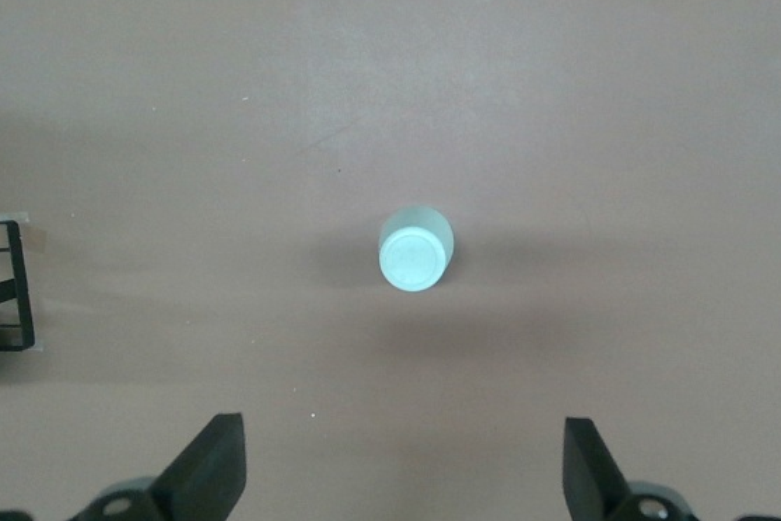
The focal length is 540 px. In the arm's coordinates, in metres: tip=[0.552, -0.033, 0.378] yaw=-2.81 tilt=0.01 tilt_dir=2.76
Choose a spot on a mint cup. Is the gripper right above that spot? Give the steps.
Mint cup: at (414, 252)
Spot straight below the gripper: (428, 262)
Gap right in the picture ~ -0.011 m
Gap up in the picture ~ 0.009 m
Picture right, in the arm's axes = (cos(yaw), sin(yaw)) = (cos(-2.81), sin(-2.81)) = (-0.946, -0.326)
Picture up, in the arm's axes = (-sin(yaw), cos(yaw)) = (0.326, -0.946)
Move = gap right * picture right + gap up * picture up = -0.011 * (-0.946, -0.326) + 0.009 * (0.326, -0.946) = (0.013, -0.005) m
Goal = tip + move = (0.552, -0.033) + (0.013, -0.005) = (0.565, -0.038) m
Distance to move = sqrt(0.013**2 + (-0.005)**2) = 0.014 m
Lined up (within 0.02 m)? 0.014 < 0.02, so yes
